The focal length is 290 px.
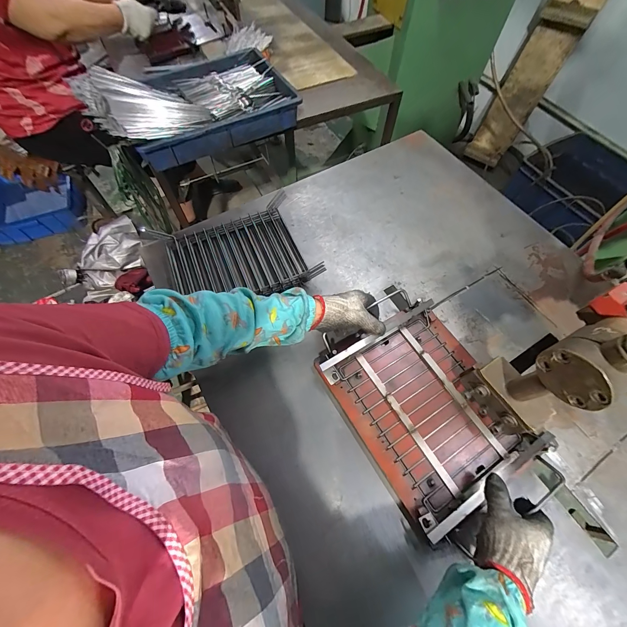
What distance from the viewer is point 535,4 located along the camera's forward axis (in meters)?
1.695

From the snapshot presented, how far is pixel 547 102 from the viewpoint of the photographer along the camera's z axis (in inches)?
68.65

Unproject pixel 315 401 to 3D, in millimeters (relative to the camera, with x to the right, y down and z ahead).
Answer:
(3, 147, 491)

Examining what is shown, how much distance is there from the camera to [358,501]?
0.428 metres

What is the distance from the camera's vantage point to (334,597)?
38.0 centimetres

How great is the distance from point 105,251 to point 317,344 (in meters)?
0.570

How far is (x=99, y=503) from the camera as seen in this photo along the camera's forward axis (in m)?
0.168

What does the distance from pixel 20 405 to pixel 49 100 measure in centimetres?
123.0

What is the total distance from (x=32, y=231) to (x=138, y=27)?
1.253m

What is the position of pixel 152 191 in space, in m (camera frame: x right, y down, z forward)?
(-0.583, -0.440, 1.063)

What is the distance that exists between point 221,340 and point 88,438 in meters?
0.219

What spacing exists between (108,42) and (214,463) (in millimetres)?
1445

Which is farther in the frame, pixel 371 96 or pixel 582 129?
pixel 582 129

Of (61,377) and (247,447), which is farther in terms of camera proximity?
(247,447)

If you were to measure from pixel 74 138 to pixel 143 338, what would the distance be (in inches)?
43.95

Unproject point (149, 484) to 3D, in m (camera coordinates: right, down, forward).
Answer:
(-0.110, 0.115, 0.197)

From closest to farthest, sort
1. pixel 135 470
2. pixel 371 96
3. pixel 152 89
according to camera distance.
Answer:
pixel 135 470, pixel 152 89, pixel 371 96

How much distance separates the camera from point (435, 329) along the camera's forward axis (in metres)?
0.542

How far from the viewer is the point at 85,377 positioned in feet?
0.692

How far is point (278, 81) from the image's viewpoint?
2.700 feet

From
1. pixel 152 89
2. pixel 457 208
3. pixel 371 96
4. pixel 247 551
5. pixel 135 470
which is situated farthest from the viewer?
pixel 371 96

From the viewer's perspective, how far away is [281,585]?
25.6 cm

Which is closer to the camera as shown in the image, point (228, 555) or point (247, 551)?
point (228, 555)
